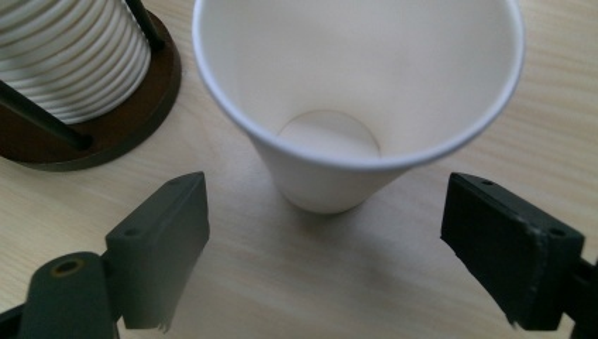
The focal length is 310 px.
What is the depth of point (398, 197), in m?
0.143
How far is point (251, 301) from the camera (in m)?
0.129
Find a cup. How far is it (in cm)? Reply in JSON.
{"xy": [360, 85], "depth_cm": 13.6}
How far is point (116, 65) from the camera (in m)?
0.139
